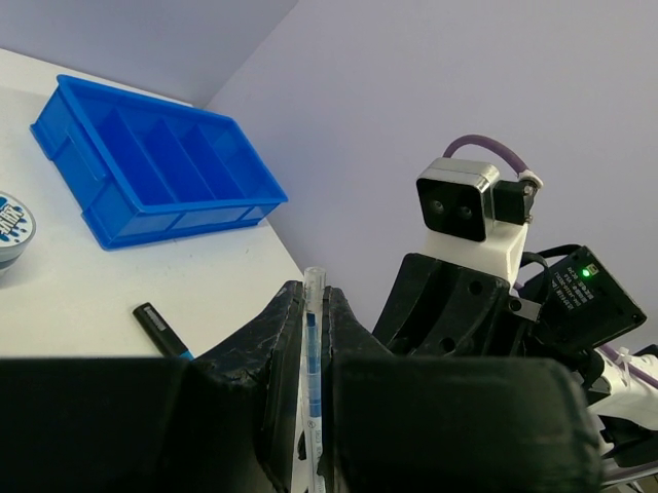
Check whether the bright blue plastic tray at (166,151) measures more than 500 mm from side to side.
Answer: No
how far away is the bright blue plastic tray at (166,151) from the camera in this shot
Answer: 623 mm or so.
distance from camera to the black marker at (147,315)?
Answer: Roughly 450 mm.
